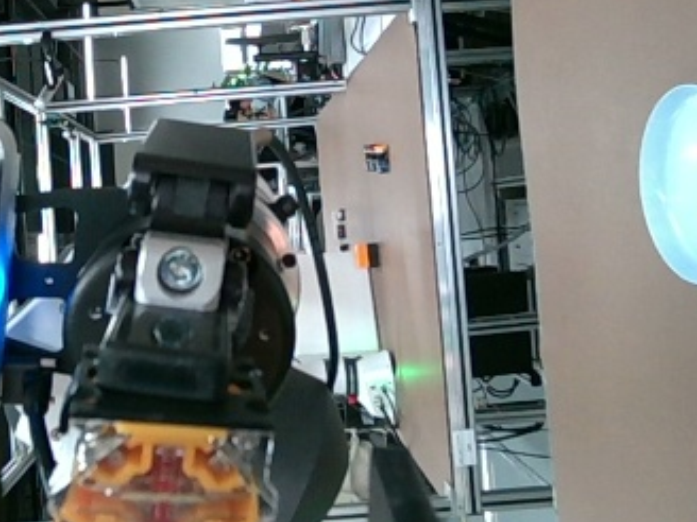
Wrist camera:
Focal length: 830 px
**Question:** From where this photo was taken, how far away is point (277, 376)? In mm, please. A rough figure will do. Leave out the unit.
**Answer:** 266

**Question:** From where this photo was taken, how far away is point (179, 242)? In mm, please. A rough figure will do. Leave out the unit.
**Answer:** 161

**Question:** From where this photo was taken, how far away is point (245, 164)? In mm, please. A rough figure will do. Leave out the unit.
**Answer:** 179

